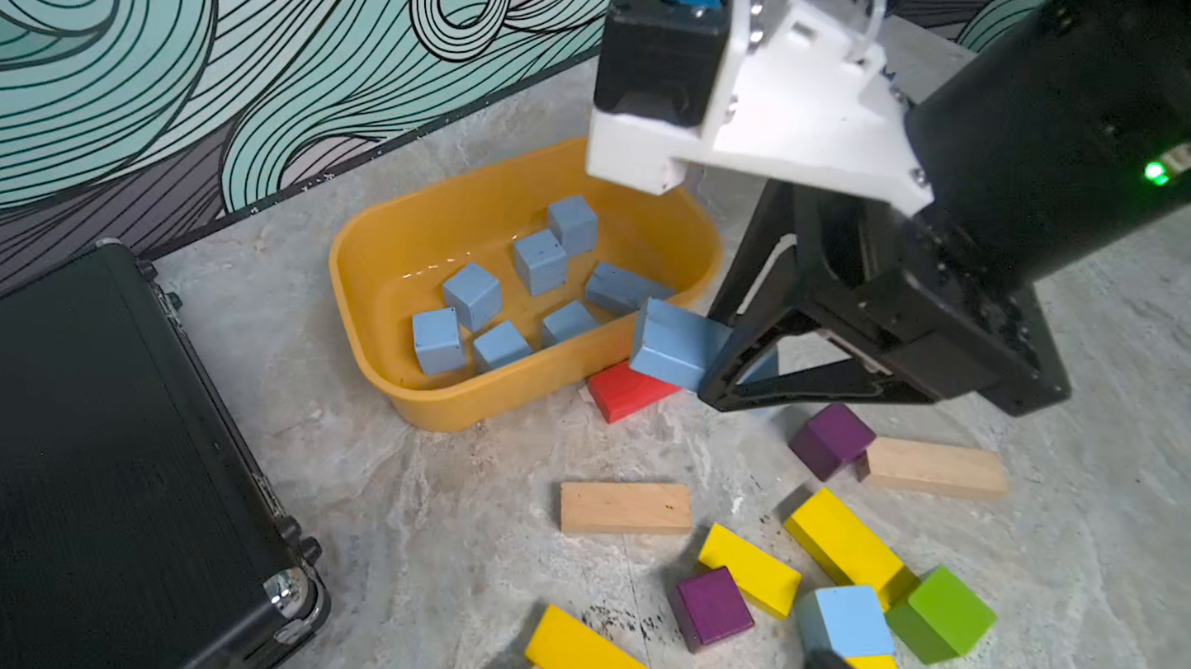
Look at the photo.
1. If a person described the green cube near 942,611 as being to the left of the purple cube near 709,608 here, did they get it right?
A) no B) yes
A
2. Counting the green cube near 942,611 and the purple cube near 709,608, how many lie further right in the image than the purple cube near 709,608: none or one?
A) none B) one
B
